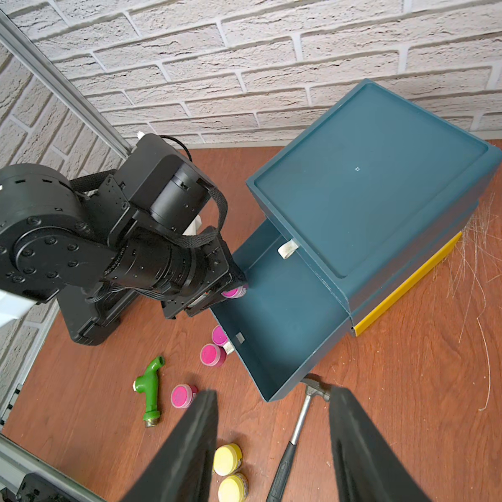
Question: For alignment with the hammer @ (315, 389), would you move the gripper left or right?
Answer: right

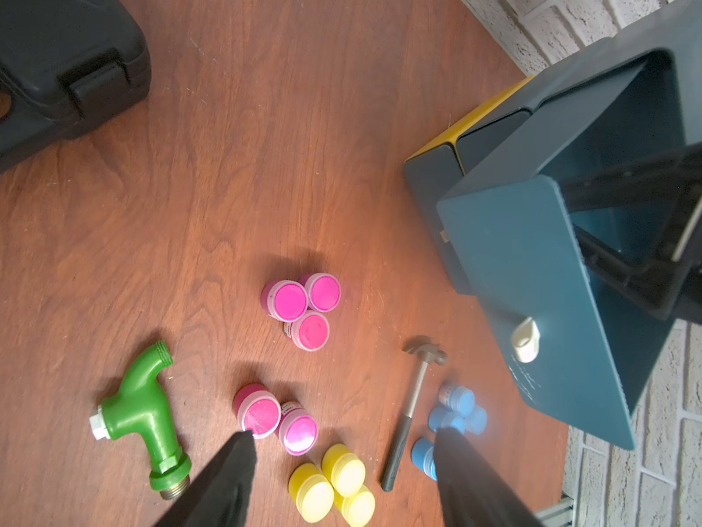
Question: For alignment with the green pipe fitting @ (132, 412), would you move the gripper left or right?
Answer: left

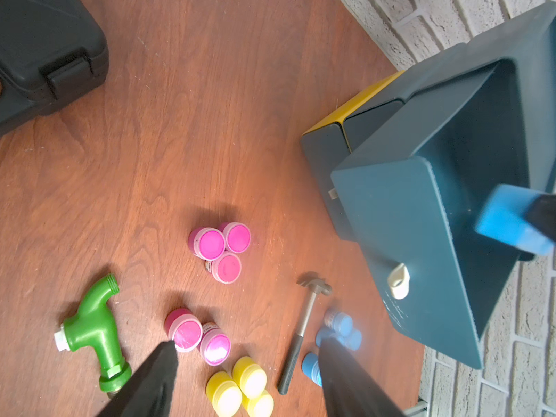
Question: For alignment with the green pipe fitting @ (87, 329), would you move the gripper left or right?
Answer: left

